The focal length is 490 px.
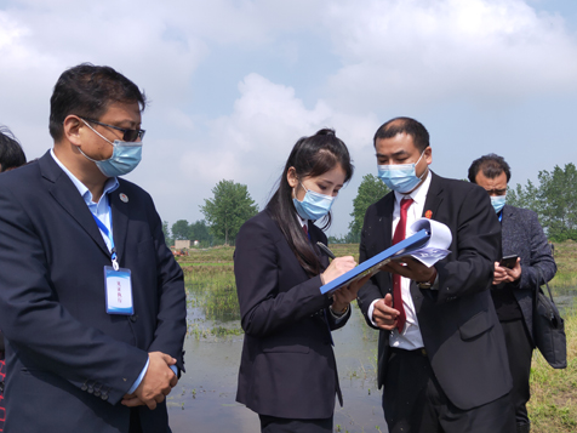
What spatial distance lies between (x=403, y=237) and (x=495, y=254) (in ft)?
1.46

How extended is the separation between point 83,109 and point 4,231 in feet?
1.68

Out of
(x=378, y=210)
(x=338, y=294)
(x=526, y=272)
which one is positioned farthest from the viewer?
(x=526, y=272)

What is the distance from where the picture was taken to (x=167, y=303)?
6.58 feet

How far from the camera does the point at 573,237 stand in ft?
173

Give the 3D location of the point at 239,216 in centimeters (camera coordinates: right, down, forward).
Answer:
(-595, 0, 6015)

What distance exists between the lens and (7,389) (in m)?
1.60

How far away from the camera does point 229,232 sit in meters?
60.4

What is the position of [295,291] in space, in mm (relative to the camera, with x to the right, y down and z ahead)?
(28, 298, 1951)

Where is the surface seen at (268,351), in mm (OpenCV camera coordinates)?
(-82, 559, 2048)

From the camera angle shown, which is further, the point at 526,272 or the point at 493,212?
the point at 526,272

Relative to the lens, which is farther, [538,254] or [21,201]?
[538,254]

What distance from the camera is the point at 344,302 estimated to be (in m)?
2.15

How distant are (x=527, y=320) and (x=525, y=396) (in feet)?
1.59

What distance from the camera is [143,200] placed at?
2106 millimetres

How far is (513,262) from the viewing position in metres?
3.04

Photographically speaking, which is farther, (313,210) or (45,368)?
(313,210)

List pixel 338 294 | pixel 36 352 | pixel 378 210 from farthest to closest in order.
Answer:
pixel 378 210, pixel 338 294, pixel 36 352

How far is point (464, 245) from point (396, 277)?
363 millimetres

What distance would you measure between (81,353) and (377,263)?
3.31 ft

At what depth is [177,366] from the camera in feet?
6.18

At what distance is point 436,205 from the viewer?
242 centimetres

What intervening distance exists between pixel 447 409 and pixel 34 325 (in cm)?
175
